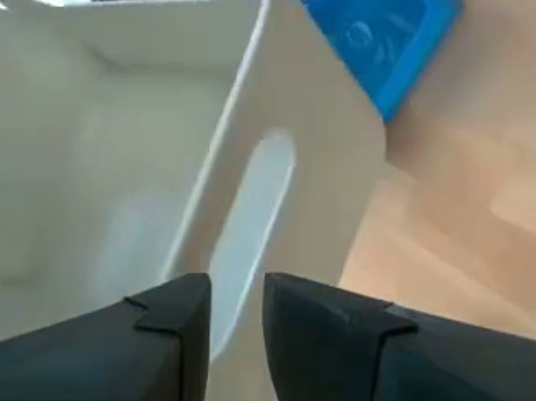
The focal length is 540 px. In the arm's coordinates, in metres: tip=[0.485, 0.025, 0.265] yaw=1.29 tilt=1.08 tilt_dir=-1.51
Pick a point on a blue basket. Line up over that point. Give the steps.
Blue basket: pixel (385, 10)
Going straight down, the gripper lands: right of the picture
Error right in the picture ≈ -0.175 m
Error up in the picture ≈ -0.024 m
Picture right, in the arm's axes = (cos(yaw), sin(yaw)) = (cos(1.29), sin(1.29)) = (0.277, 0.961)
Picture up, in the arm's axes = (-sin(yaw), cos(yaw)) = (-0.961, 0.277)
Move = error right × picture right + error up × picture up = -0.175 × (0.277, 0.961) + (-0.024) × (-0.961, 0.277) = (-0.025, -0.175) m
New position = tip + move = (0.485, 0.025) + (-0.025, -0.175) = (0.460, -0.150) m
Length of the move = √((-0.025)² + (-0.175)²) = 0.177 m
Lined up to begin with (within 0.02 m)? 0.177 ≥ 0.02, so no
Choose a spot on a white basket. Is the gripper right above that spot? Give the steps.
White basket: pixel (177, 150)
Going straight down, the gripper lands: right of the picture
Error right in the picture ≈ -0.141 m
Error up in the picture ≈ -0.058 m
Picture right, in the arm's axes = (cos(yaw), sin(yaw)) = (cos(1.29), sin(1.29)) = (0.277, 0.961)
Picture up, in the arm's axes = (-sin(yaw), cos(yaw)) = (-0.961, 0.277)
Move = error right × picture right + error up × picture up = -0.141 × (0.277, 0.961) + (-0.058) × (-0.961, 0.277) = (0.017, -0.152) m
New position = tip + move = (0.485, 0.025) + (0.017, -0.152) = (0.502, -0.127) m
Length of the move = √(0.017² + (-0.152)²) = 0.153 m
Lined up (within 0.02 m)? 0.153 ≥ 0.02, so no
